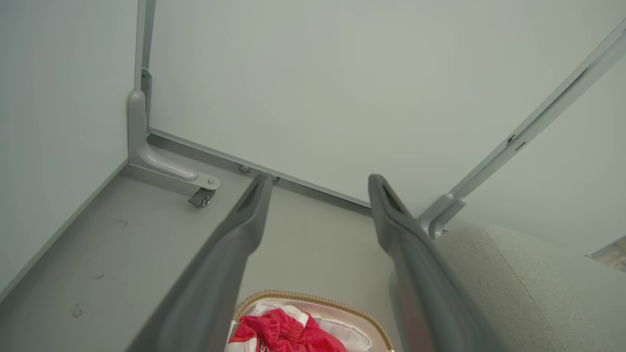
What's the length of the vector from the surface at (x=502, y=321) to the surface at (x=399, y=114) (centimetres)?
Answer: 49.4 cm
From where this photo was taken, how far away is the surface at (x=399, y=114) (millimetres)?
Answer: 639 mm
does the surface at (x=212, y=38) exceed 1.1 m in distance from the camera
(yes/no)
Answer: No
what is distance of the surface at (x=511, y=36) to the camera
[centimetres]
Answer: 52.1 cm
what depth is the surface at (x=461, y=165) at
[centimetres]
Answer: 75.3 cm
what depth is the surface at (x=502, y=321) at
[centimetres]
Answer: 41.0 cm
